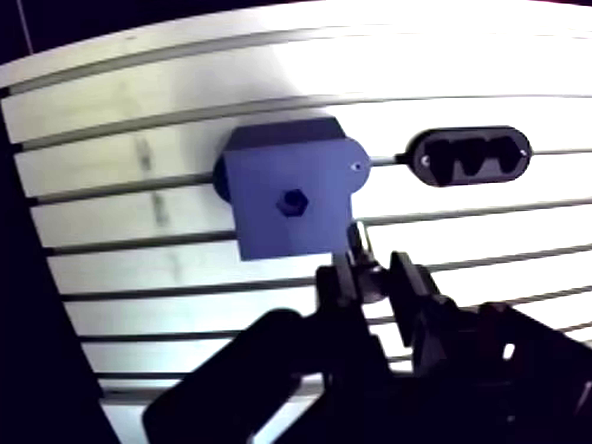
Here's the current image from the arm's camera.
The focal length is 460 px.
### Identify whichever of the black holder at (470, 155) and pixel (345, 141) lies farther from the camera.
the black holder at (470, 155)

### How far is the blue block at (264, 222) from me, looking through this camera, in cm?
28.4 centimetres

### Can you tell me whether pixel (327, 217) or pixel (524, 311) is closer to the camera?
pixel (327, 217)

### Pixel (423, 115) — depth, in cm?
32.8 centimetres

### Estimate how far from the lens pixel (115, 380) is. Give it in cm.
43.5 centimetres

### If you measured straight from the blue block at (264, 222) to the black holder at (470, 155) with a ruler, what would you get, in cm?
15.7 centimetres

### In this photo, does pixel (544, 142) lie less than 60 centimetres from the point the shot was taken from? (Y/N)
Y

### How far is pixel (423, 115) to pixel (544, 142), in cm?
11.1 centimetres

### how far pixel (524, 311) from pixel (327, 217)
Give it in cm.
25.4 centimetres

